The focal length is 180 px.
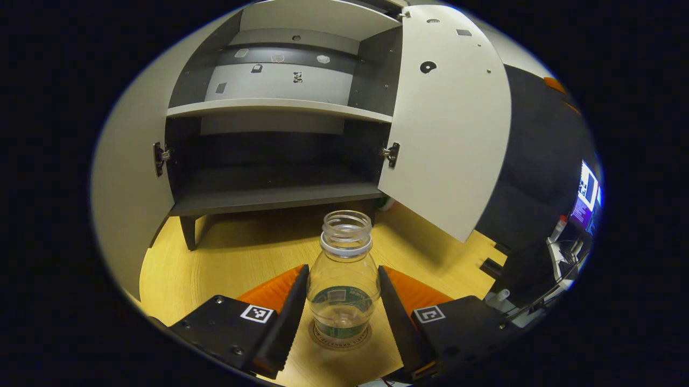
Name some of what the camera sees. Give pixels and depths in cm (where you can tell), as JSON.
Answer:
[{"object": "coaster", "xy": [342, 345]}, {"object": "bottle", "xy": [343, 279], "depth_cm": 10.7}, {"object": "cabinet", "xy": [279, 161], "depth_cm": 50.1}]

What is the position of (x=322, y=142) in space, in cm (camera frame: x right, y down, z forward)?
(-6.9, -20.5, 53.2)

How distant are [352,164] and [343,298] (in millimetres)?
440

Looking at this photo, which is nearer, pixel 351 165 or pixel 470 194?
pixel 470 194

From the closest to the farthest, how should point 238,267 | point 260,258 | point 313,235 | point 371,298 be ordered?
point 371,298
point 238,267
point 260,258
point 313,235

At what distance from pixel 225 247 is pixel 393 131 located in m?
0.464

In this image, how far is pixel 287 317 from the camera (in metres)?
0.070

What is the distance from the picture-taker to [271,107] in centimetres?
24.0

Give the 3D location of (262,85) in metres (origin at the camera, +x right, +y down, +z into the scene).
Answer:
(-0.244, -0.383, 0.371)

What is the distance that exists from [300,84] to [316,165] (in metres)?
0.312

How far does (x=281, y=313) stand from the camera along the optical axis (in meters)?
0.072

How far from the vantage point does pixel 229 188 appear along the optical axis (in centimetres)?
29.6

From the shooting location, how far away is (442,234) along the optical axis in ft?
1.487

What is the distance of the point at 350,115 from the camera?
0.313 metres

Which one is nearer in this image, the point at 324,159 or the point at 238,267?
the point at 238,267

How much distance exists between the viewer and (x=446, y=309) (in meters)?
0.061

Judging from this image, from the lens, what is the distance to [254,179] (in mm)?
354

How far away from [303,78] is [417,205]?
526 millimetres
